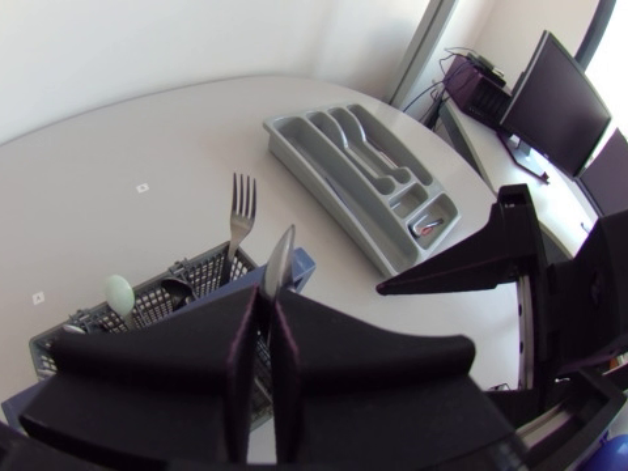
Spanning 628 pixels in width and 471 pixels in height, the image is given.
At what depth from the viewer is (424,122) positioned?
1.36m

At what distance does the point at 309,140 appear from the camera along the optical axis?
0.54 meters

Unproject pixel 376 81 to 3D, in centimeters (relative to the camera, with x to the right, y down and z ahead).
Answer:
(29.2, -65.0, 114.3)

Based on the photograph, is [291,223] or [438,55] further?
[438,55]

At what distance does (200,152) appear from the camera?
1.570ft

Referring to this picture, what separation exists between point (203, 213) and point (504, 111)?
4.392 feet

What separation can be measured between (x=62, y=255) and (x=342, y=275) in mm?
405

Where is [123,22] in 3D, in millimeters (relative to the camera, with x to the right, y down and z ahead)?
(-340, -401, 363)

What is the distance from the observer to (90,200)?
0.35 m

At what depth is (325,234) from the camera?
0.47m

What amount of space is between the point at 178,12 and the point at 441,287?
63.9 cm

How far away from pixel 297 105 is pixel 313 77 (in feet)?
0.97

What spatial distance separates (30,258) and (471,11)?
2.04 meters

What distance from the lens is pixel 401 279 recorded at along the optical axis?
0.514ft

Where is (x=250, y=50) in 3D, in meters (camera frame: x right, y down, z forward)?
(-0.145, -0.467, 0.632)

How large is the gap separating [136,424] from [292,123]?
1.835 feet

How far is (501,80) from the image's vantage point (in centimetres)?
97.9

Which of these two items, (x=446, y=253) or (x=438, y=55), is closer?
(x=446, y=253)

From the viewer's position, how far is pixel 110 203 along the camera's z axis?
0.36m

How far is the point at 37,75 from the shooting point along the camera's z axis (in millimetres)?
300

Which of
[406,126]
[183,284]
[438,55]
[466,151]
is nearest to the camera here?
[183,284]

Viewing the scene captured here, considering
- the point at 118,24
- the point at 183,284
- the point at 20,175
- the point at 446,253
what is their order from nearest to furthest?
the point at 446,253 < the point at 183,284 < the point at 20,175 < the point at 118,24

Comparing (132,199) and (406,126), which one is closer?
(132,199)
